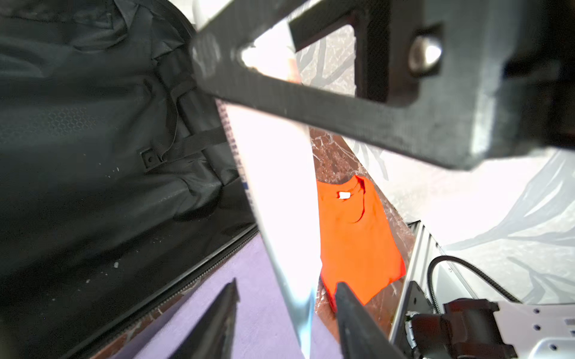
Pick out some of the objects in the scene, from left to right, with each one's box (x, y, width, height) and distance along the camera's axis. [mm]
1. purple cloth: [115, 235, 227, 124], 238 mm
2. orange folded shirt: [317, 176, 88, 135], 387 mm

